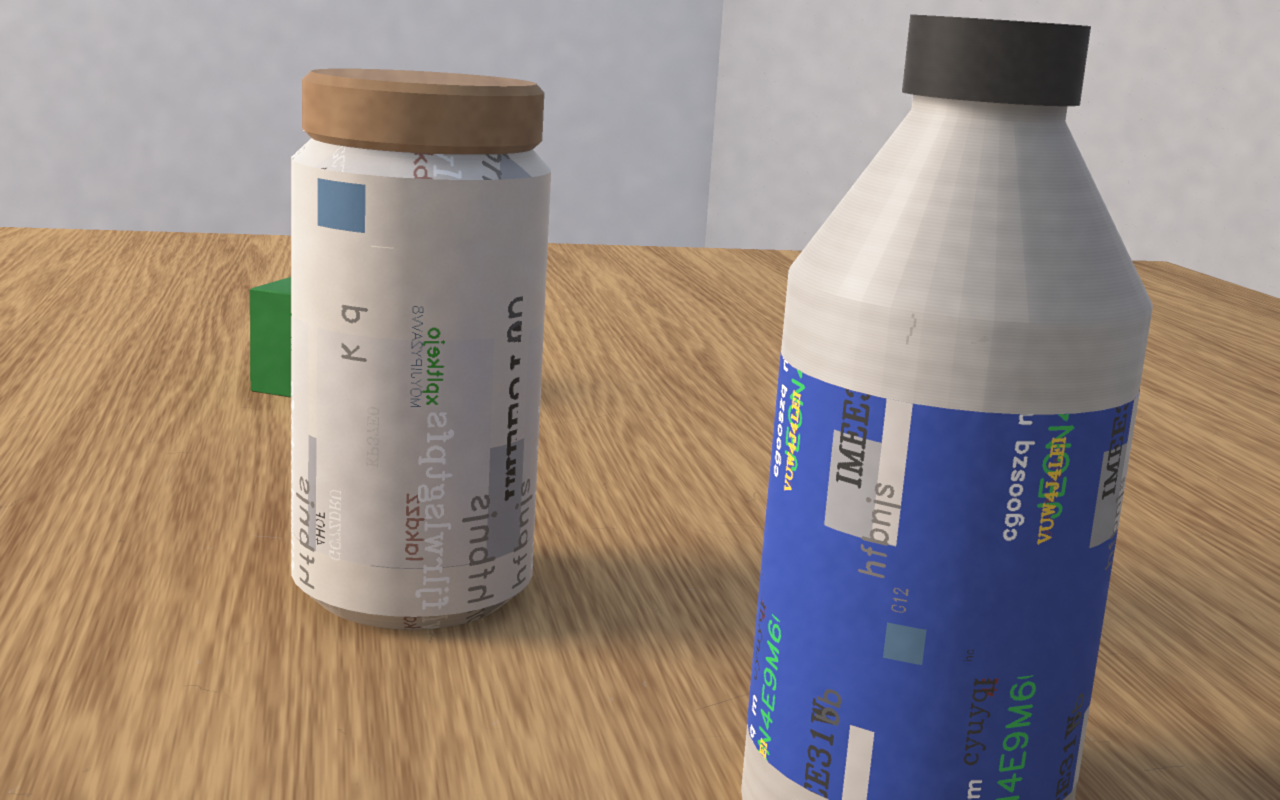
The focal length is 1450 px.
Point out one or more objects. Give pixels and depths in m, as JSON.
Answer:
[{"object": "bottle", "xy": [949, 445], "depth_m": 0.232}]

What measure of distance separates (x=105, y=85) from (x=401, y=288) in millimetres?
2730

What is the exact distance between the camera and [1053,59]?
23.3 centimetres

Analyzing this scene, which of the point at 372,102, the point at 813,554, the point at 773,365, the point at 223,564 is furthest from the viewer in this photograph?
the point at 773,365

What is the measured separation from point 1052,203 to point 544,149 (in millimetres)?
3445

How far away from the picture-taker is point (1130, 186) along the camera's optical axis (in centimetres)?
318.0

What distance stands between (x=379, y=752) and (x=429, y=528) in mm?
61

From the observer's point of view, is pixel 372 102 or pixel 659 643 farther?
pixel 659 643

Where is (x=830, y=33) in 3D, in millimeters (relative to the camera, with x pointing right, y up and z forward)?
(487, 938, 3699)

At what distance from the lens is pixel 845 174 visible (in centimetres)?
372.7

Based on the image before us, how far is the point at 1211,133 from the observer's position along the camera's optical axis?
3036 millimetres

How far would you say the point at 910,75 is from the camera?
0.801ft

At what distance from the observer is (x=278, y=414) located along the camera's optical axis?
1.690 ft

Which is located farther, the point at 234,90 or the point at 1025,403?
the point at 234,90

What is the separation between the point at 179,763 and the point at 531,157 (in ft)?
0.501

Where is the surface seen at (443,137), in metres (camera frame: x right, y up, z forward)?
(-0.043, 0.057, 0.315)

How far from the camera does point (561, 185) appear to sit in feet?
12.077

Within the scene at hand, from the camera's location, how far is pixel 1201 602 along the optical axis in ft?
1.304
